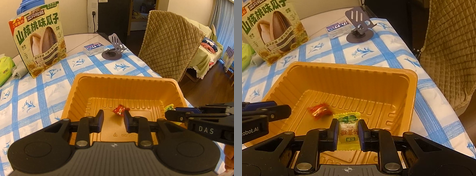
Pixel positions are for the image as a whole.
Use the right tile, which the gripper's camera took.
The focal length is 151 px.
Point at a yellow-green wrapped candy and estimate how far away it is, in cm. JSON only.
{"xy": [347, 129], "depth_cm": 12.8}
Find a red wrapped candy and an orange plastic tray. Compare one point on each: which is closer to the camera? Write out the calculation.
Red wrapped candy: pixel (319, 110), depth ≈ 27.7 cm
Orange plastic tray: pixel (413, 76), depth ≈ 21.7 cm
Compare the depths: 21.7 < 27.7
Closer to the camera: orange plastic tray
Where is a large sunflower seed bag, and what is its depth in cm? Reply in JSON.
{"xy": [272, 28], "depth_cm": 43.5}
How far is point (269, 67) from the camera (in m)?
0.501
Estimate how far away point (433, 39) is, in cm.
69.7
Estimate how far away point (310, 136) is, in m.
0.085
